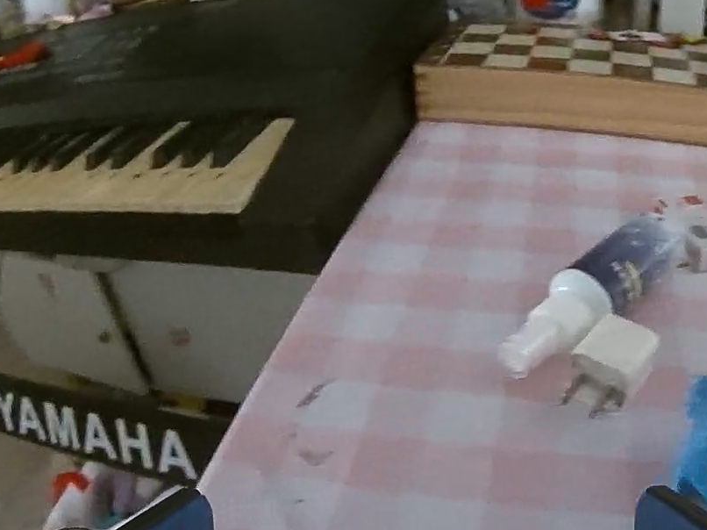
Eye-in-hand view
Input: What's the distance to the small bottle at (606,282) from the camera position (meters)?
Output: Estimated at 0.273 m.
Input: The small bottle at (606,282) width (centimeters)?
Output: I'd say 2.6 cm.
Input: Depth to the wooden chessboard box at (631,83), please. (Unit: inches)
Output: Somewhere near 16.6 in.
